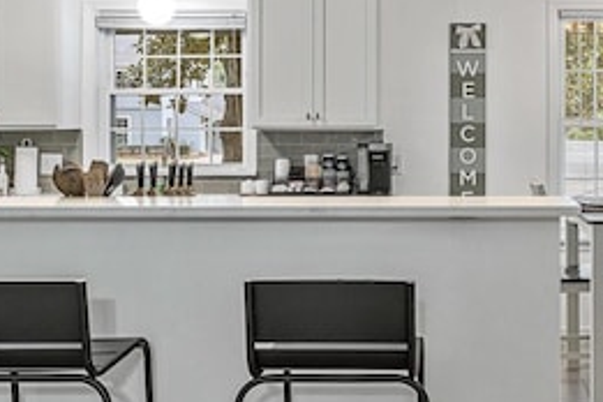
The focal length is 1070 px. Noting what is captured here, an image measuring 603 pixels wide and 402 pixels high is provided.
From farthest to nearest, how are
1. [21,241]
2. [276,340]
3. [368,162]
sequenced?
1. [368,162]
2. [21,241]
3. [276,340]

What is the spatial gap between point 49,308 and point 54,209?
540 millimetres

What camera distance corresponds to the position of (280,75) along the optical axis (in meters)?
6.40

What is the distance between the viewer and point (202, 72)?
695 cm

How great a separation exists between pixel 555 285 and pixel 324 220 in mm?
748

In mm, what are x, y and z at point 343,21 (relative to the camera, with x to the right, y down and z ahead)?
(246, -1068, 6336)

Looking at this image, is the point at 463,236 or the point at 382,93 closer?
the point at 463,236

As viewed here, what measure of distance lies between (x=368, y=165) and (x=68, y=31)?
6.61 ft

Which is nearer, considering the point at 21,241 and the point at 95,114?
the point at 21,241

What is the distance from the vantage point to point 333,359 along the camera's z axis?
2886mm

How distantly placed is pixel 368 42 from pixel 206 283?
3207 mm

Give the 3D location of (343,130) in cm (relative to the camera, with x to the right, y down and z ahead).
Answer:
(25, -43, 647)

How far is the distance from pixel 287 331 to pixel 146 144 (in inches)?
168

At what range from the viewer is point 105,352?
3.19 metres

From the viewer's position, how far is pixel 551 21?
6348 mm

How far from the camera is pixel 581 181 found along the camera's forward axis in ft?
21.3

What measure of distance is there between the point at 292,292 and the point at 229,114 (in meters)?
4.16

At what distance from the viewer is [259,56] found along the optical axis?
6.39 meters

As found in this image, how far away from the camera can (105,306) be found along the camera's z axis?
3.48 meters

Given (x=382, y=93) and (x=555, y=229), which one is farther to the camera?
(x=382, y=93)

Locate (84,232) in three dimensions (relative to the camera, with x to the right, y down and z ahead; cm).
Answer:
(-66, 9, 346)

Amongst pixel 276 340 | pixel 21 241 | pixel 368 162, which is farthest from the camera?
pixel 368 162

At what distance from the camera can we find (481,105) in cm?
644
